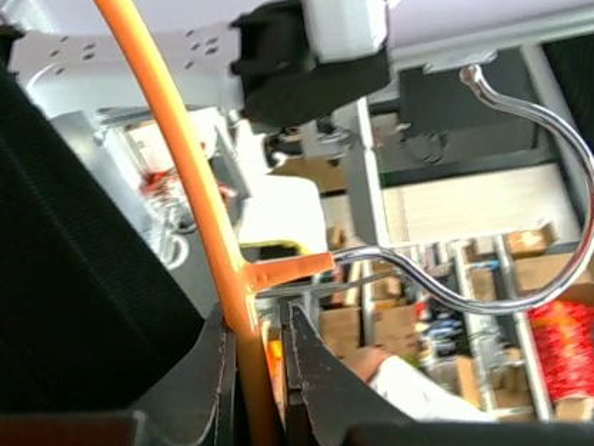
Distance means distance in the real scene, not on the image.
Between the point at column 476, row 256 and the point at column 272, row 40, the distance is four hundred nineteen centimetres.
Between the point at column 467, row 200 and the point at column 516, row 177, the distance is forty-seven centimetres.
Between the point at column 369, row 329 and the point at column 212, row 235, the distance is four hundred seven centimetres.
Judging by eye, the point at column 189, row 46 is forty-eight centimetres from the camera.
The camera sees the point at column 467, row 200 at a depth of four hundred seventy-two centimetres.
